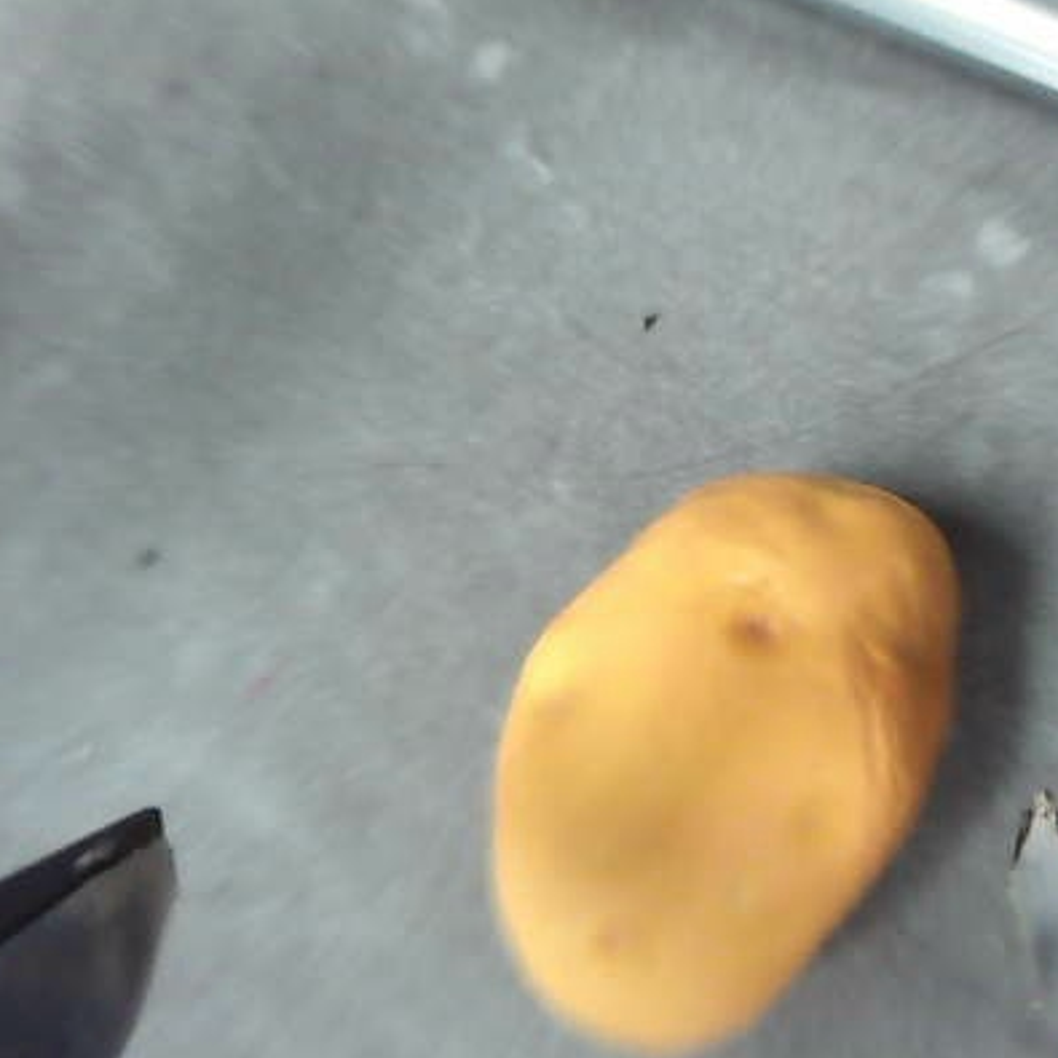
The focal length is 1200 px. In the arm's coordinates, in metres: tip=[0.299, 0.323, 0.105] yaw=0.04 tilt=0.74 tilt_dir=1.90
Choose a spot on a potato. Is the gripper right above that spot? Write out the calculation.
Potato: at (729, 748)
Going straight down, the gripper lands at: (662, 881)
Gap right in the picture ~ 0.011 m
Gap up in the picture ~ 0.018 m
Picture right, in the arm's axes = (cos(yaw), sin(yaw)) = (cos(0.04), sin(0.04)) = (0.999, 0.040)
Picture up, in the arm's axes = (-sin(yaw), cos(yaw)) = (-0.040, 0.999)
Move = gap right * picture right + gap up * picture up = 0.011 * (0.999, 0.040) + 0.018 * (-0.040, 0.999) = (0.010, 0.018) m
New position = tip + move = (0.299, 0.323) + (0.010, 0.018) = (0.309, 0.341) m
Length of the move = sqrt(0.010**2 + 0.018**2) = 0.021 m
Lined up (within 0.02 m)? 0.021 >= 0.02, so no
